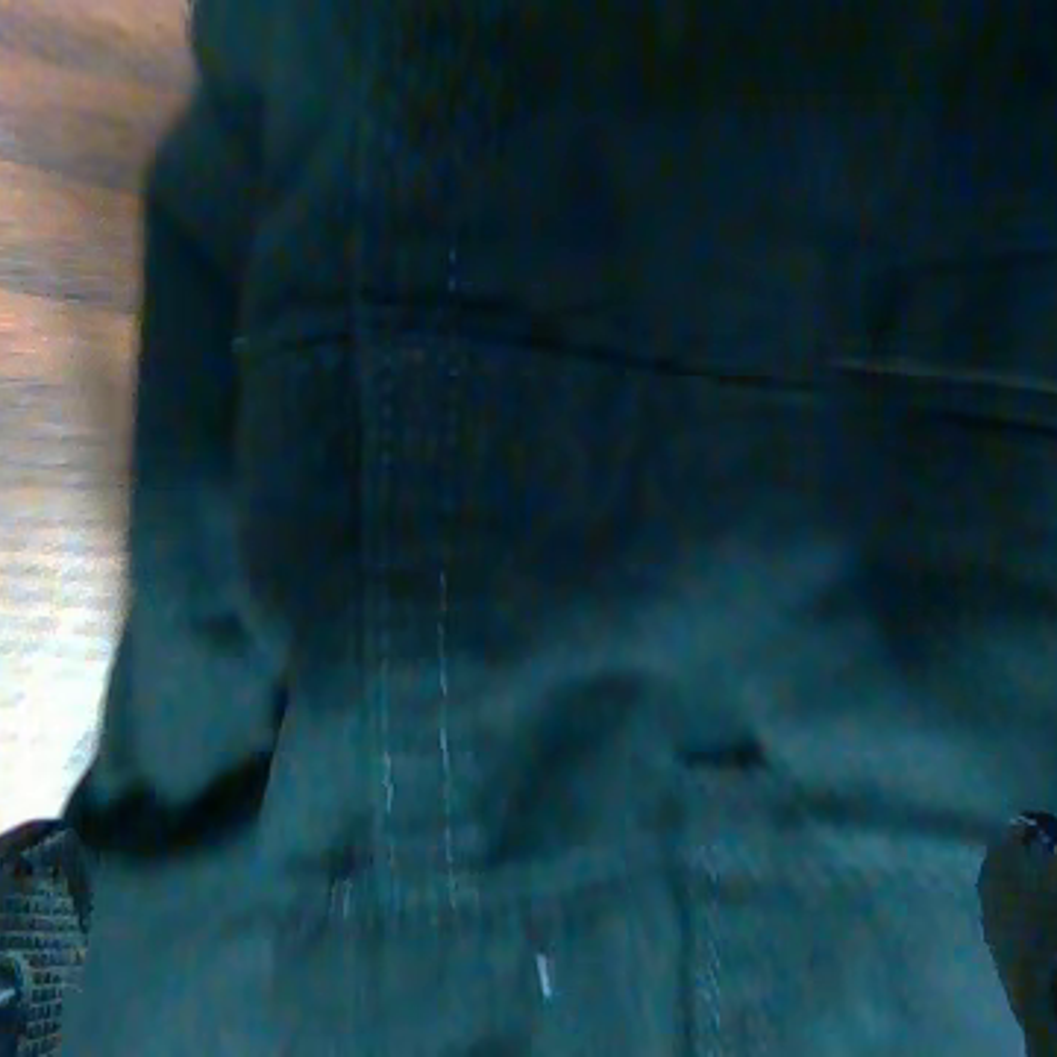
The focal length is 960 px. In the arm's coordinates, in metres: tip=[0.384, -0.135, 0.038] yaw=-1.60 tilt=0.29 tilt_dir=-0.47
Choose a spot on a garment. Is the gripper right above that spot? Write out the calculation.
Garment: at (803, 430)
Spot straight below the gripper: (494, 701)
Error right in the image ≈ 0.046 m
Error up in the image ≈ 0.039 m
Image right, in the arm's axes = (cos(yaw), sin(yaw)) = (cos(-1.60), sin(-1.60)) = (-0.029, -1.000)
Image up, in the arm's axes = (-sin(yaw), cos(yaw)) = (1.000, -0.029)
Move = error right × image right + error up × image up = 0.046 × (-0.029, -1.000) + 0.039 × (1.000, -0.029) = (0.038, -0.047) m
New position = tip + move = (0.384, -0.135) + (0.038, -0.047) = (0.422, -0.182) m
Length of the move = √(0.038² + (-0.047)²) = 0.060 m
Lined up (within 0.02 m)? 0.060 ≥ 0.02, so no
